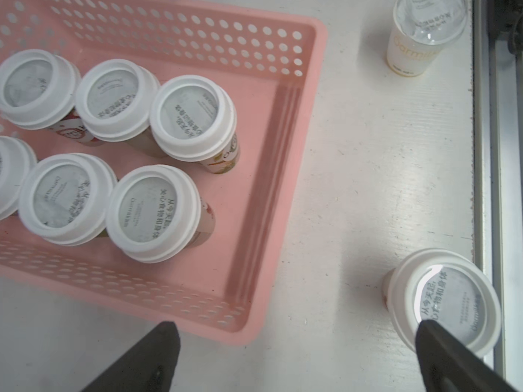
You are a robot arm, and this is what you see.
| the white-lidded cup at (443,301) side relative to gripper (left/right) | right |
| camera-to-white-lidded cup at (443,301) distance (cm) | 17.6 |
